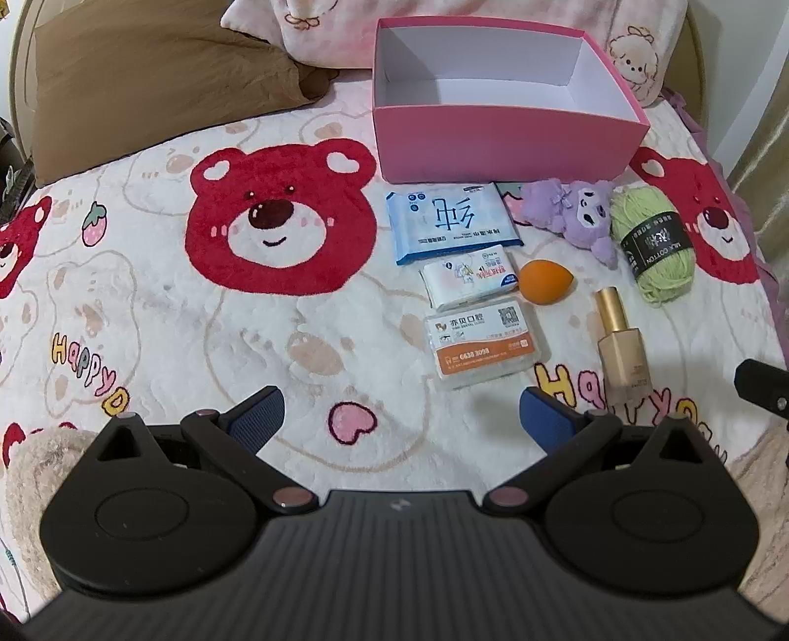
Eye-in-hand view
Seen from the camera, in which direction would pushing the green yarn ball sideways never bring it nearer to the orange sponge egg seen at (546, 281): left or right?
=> right
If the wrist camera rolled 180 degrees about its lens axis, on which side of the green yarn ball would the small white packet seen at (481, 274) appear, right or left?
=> right
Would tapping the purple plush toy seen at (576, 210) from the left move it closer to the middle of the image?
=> no
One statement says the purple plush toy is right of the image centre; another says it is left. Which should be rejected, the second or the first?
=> the second
